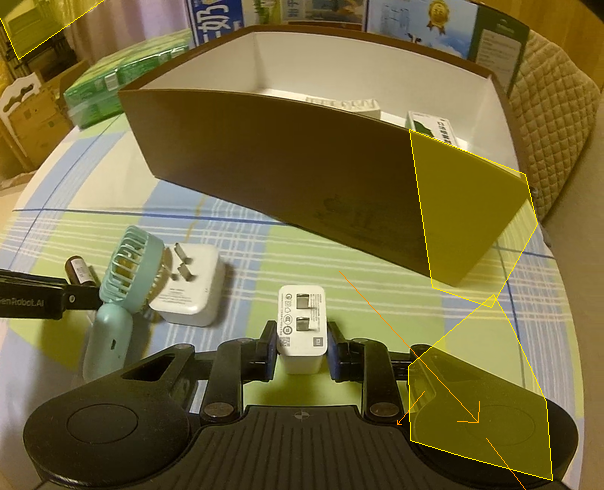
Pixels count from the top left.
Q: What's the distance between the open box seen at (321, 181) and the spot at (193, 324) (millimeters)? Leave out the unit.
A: 137
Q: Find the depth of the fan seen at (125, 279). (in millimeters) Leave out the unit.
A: 168
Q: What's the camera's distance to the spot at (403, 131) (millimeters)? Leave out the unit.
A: 129
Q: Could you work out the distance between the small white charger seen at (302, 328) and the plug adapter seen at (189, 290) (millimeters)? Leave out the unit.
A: 97
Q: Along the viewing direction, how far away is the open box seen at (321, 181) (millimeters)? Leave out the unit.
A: 188
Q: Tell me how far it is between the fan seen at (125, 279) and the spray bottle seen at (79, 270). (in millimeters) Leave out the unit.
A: 86
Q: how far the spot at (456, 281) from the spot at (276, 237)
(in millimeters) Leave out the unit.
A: 155
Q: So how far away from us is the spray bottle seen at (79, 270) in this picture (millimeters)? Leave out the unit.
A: 199
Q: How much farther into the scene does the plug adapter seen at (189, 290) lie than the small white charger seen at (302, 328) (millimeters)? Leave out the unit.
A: 57
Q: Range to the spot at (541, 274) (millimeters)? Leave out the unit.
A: 210
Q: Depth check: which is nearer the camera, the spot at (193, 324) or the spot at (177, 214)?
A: spot at (193, 324)
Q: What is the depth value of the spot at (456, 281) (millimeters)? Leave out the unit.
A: 202
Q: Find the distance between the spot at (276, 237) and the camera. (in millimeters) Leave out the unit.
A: 241
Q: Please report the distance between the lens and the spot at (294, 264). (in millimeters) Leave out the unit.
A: 227
